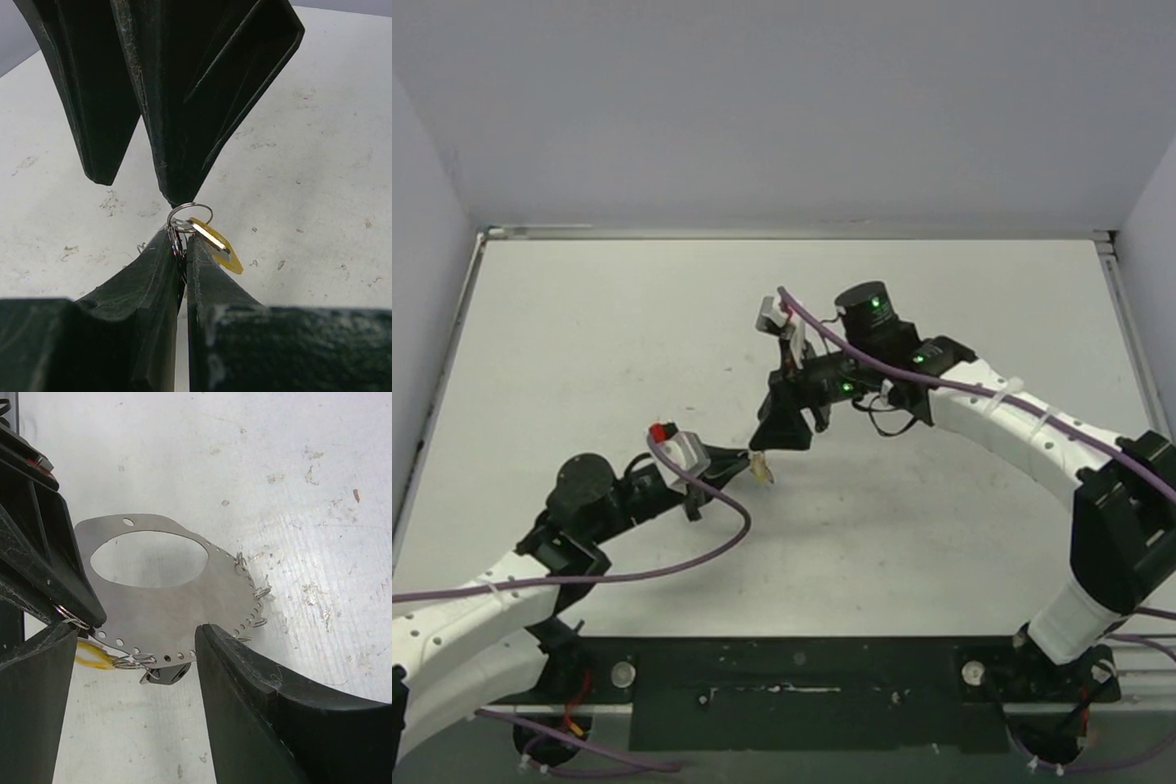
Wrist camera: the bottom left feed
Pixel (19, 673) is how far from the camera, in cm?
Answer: In this image, the depth of pixel (19, 673) is roughly 8.3 centimetres.
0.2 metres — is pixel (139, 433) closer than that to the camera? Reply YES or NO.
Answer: NO
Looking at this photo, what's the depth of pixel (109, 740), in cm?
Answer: In this image, the depth of pixel (109, 740) is roughly 32.3 centimetres.
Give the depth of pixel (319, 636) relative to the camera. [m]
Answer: Relative to the camera, pixel (319, 636) sits at a depth of 0.305 metres.
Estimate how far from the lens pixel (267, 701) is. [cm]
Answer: From the viewpoint of this photo, pixel (267, 701) is 7.3 centimetres away.
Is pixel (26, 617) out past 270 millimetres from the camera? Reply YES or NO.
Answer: YES
